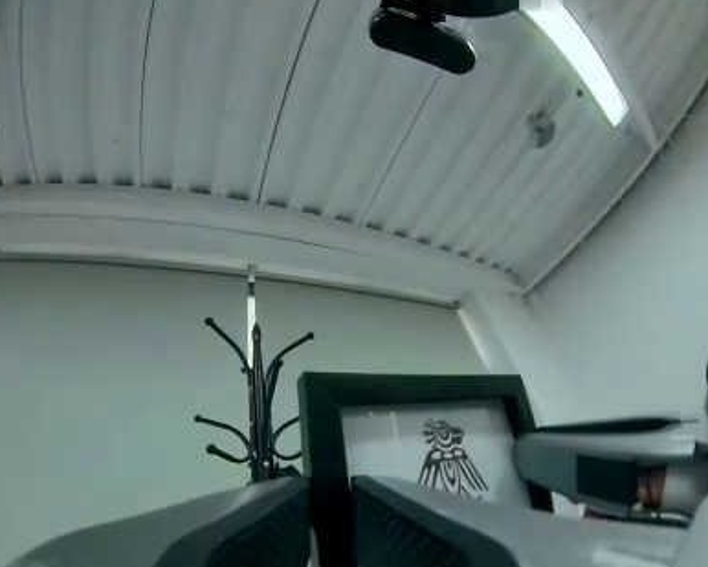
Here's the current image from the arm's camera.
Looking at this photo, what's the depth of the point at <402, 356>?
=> 1.62 metres, roughly.
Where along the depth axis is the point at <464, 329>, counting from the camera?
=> 2.14 metres, roughly.
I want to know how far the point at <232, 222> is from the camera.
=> That's 1.49 metres.
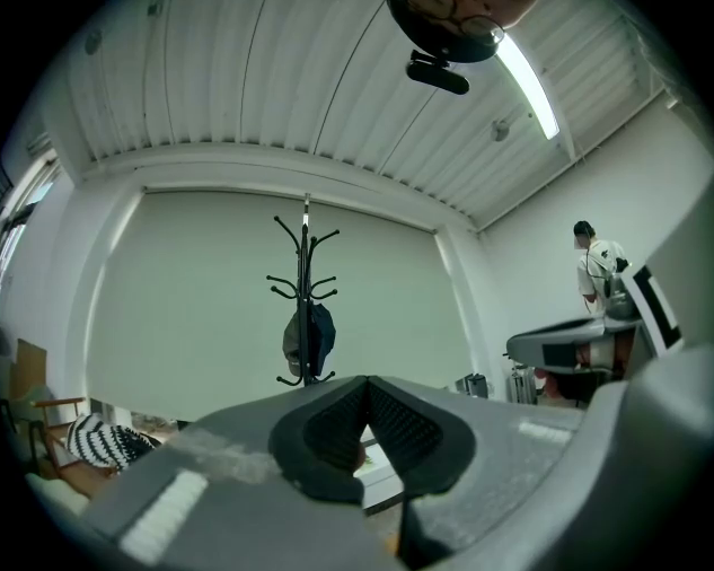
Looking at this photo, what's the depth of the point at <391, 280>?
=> 1.52 metres, roughly.
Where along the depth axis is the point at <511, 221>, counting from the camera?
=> 1.93 metres, roughly.
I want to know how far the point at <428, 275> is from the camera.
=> That's 1.76 metres.
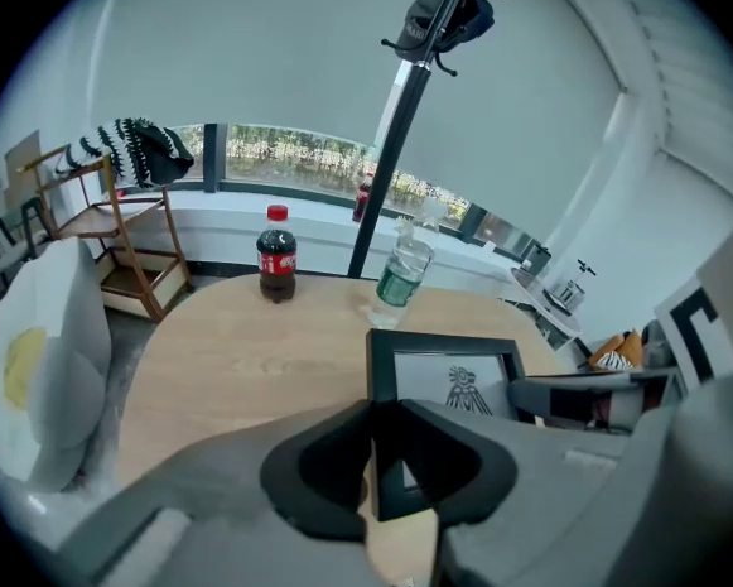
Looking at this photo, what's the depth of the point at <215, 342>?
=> 0.23 metres, roughly.
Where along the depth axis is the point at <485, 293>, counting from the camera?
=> 1.35 metres, roughly.
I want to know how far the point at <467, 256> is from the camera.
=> That's 1.08 metres.
